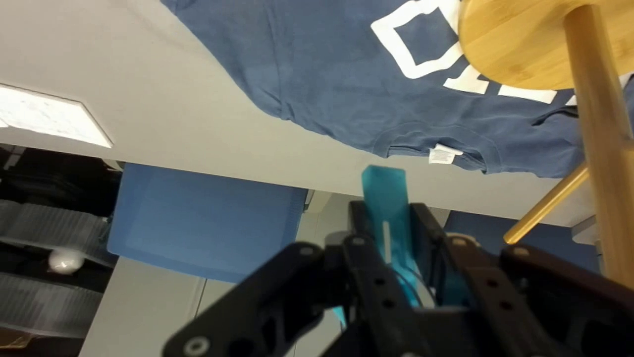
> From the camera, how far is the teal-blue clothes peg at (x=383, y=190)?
169 millimetres
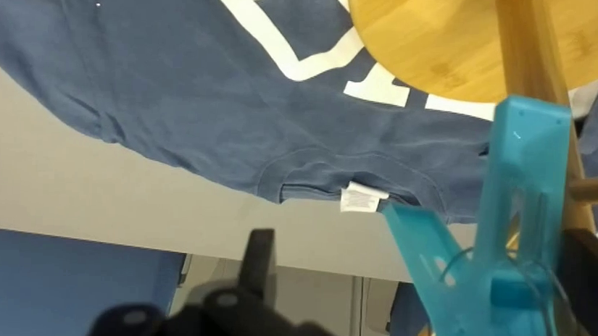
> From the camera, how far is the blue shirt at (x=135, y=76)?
355 millimetres
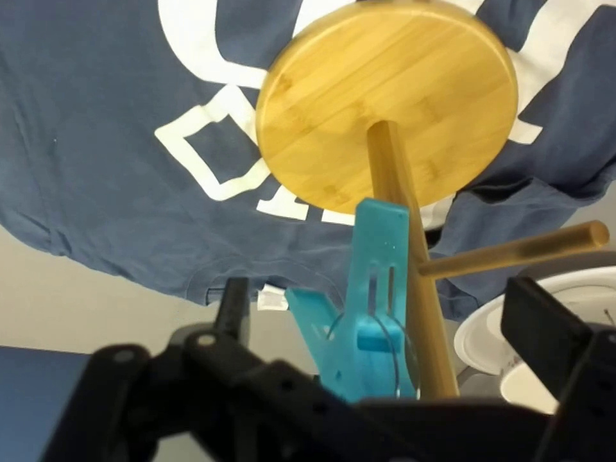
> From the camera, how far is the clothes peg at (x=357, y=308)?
182 millimetres
